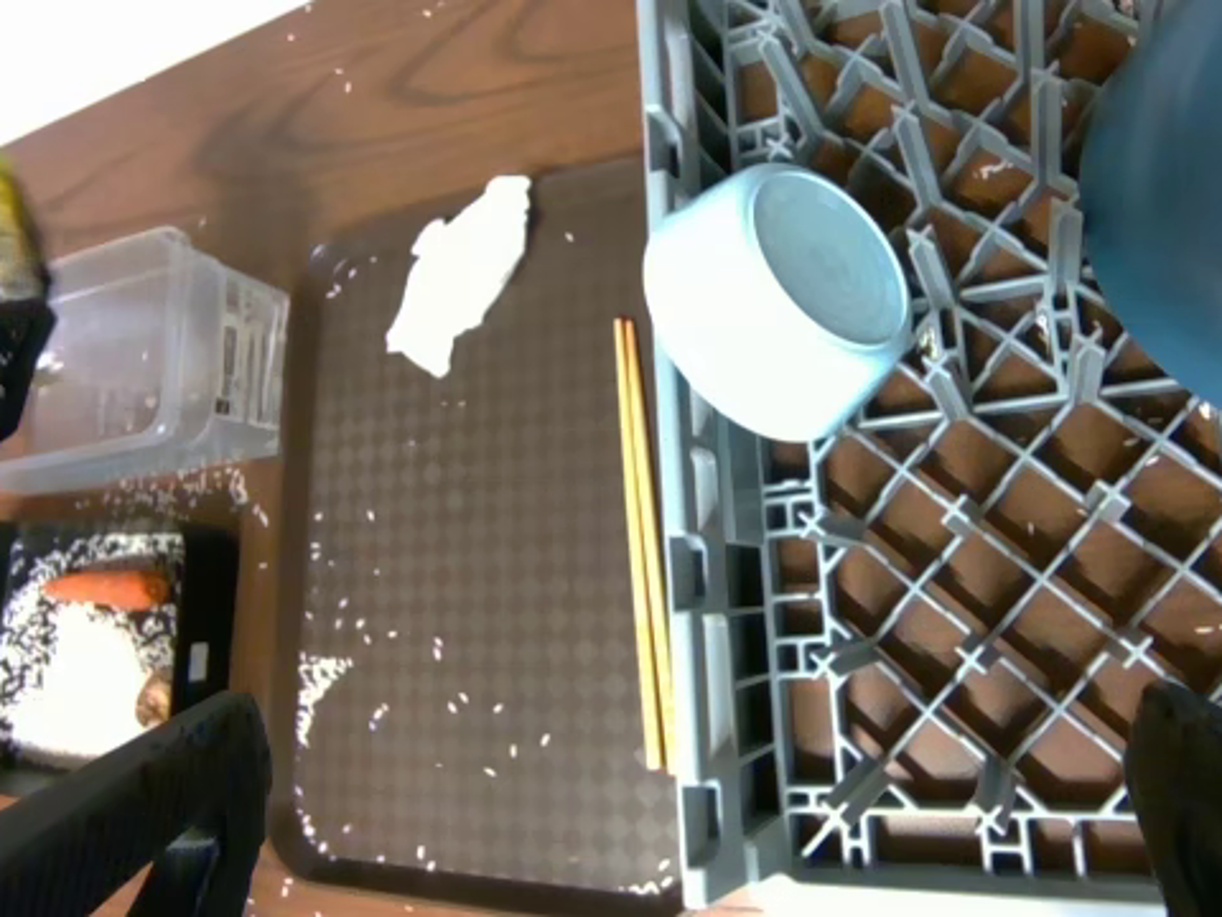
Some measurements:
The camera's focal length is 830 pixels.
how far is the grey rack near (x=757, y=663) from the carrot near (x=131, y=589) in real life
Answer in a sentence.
A string stretched from the carrot near (x=131, y=589) to the grey rack near (x=757, y=663) would measure 443 millimetres.
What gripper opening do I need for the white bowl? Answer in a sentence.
The white bowl measures 105 millimetres across.
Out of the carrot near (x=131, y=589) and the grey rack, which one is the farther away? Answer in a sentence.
Given the carrot near (x=131, y=589) and the grey rack, the farther one from the lens is the carrot.
